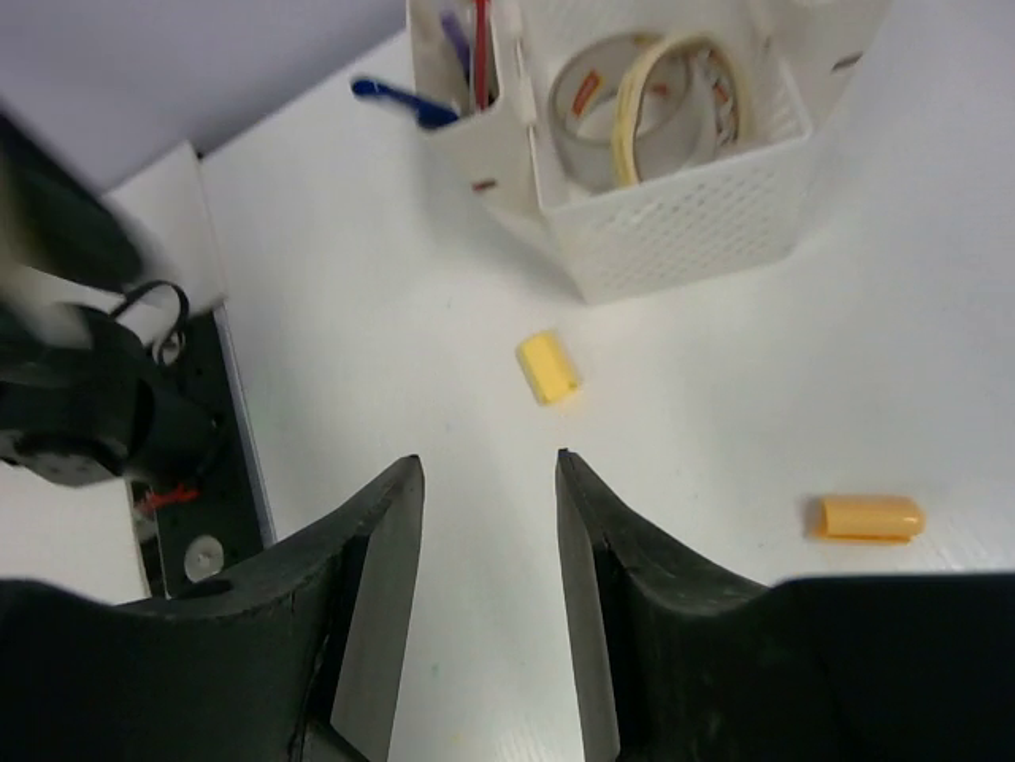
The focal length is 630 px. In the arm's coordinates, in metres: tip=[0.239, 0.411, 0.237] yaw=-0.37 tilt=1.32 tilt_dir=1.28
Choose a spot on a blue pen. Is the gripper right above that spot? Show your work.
Blue pen: pixel (432, 115)
Where the gripper would land: (616, 579)
Gap right in the image ≈ -0.049 m
Gap up in the image ≈ 0.196 m
Image right, in the arm's axes = (cos(yaw), sin(yaw)) = (cos(-0.37), sin(-0.37)) = (0.932, -0.362)
Image up, in the arm's axes = (-sin(yaw), cos(yaw)) = (0.362, 0.932)
Move = gap right × image right + gap up × image up = -0.049 × (0.932, -0.362) + 0.196 × (0.362, 0.932) = (0.025, 0.200) m
New position = tip + move = (0.239, 0.411) + (0.025, 0.200) = (0.264, 0.611) m
Length of the move = √(0.025² + 0.200²) = 0.202 m
Lined up (within 0.02 m)? 0.202 ≥ 0.02, so no
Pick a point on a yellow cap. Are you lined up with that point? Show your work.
Yellow cap: pixel (885, 519)
Where the gripper would land: (616, 579)
Gap right in the image ≈ 0.124 m
Gap up in the image ≈ 0.016 m
Image right, in the arm's axes = (cos(yaw), sin(yaw)) = (cos(-0.37), sin(-0.37)) = (0.932, -0.362)
Image up, in the arm's axes = (-sin(yaw), cos(yaw)) = (0.362, 0.932)
Move = gap right × image right + gap up × image up = 0.124 × (0.932, -0.362) + 0.016 × (0.362, 0.932) = (0.121, -0.030) m
New position = tip + move = (0.239, 0.411) + (0.121, -0.030) = (0.360, 0.381) m
Length of the move = √(0.121² + (-0.030)²) = 0.125 m
Lined up (within 0.02 m)? 0.125 ≥ 0.02, so no
